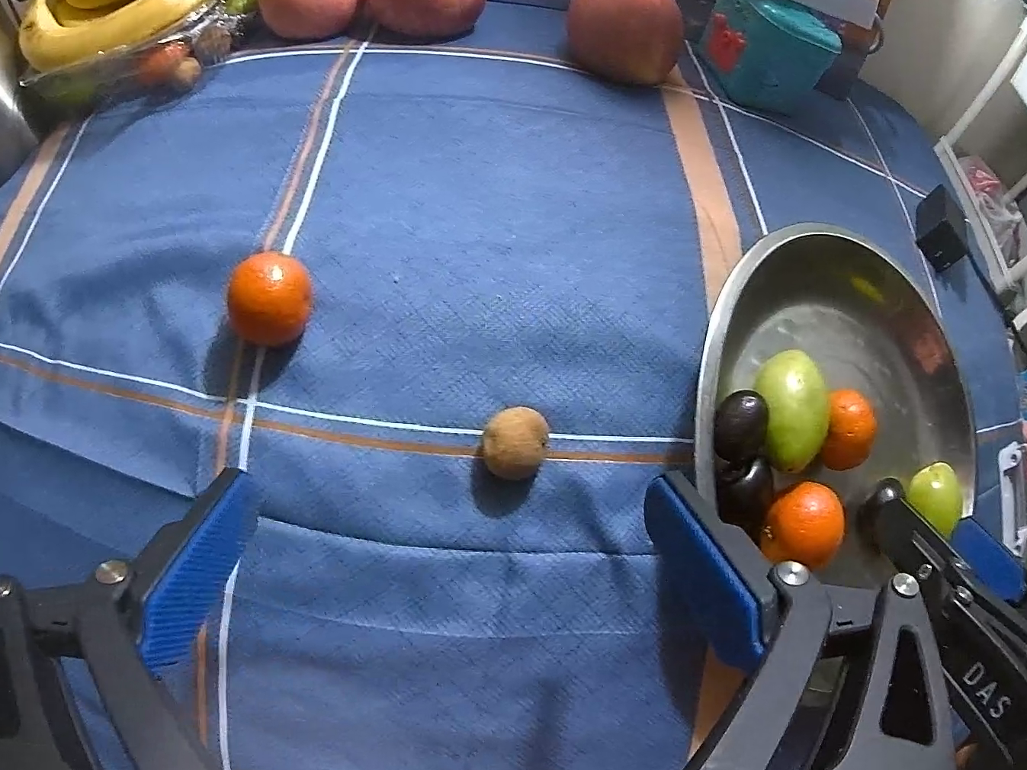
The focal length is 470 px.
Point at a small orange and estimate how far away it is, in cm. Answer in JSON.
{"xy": [271, 284], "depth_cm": 16.0}
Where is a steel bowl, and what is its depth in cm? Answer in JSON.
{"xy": [813, 288], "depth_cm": 19.2}
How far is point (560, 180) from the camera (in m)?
0.21
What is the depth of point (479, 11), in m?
0.25
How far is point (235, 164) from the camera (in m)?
0.22
